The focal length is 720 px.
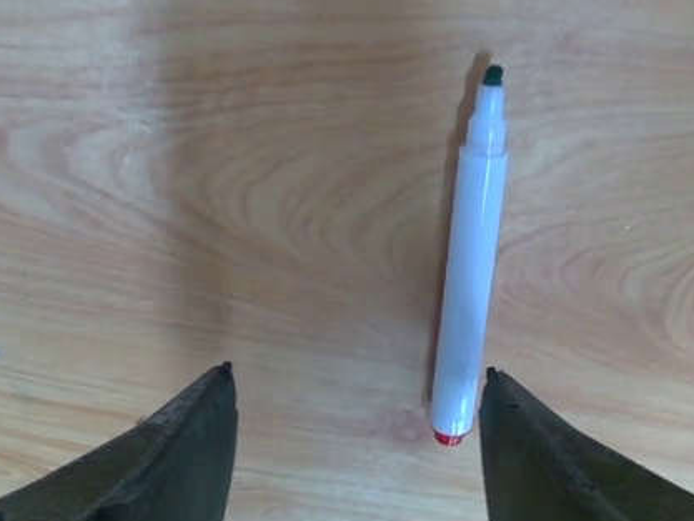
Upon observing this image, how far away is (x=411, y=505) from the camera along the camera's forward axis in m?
0.19

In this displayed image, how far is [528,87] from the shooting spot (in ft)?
0.44

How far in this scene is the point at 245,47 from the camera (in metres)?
0.13

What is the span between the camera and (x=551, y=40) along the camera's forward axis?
5.09 inches

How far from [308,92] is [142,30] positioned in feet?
0.10

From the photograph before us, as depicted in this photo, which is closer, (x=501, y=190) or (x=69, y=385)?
(x=501, y=190)

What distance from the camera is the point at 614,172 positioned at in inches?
5.60

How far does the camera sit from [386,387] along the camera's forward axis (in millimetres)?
167

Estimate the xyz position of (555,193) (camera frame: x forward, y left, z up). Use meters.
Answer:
(0.144, -0.042, 0.013)

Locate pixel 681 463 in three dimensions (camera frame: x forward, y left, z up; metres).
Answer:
(0.184, -0.088, -0.054)

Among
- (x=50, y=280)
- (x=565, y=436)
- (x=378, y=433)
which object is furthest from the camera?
(x=378, y=433)

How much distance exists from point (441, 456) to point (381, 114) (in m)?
0.09

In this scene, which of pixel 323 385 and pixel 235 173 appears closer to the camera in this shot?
pixel 235 173

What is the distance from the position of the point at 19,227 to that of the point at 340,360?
2.83 inches

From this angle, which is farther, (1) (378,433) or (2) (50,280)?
(1) (378,433)

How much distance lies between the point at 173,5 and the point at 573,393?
0.12 meters

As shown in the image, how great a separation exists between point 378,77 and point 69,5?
54 mm

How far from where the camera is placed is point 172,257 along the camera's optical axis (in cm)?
14.8

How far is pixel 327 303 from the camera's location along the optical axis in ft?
0.51

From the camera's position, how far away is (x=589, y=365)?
166mm

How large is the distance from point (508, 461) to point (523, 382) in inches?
2.32

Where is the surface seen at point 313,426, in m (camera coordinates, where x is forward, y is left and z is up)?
(0.172, 0.008, -0.040)

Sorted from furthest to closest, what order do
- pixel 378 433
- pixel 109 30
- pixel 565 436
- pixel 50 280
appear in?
1. pixel 378 433
2. pixel 50 280
3. pixel 109 30
4. pixel 565 436
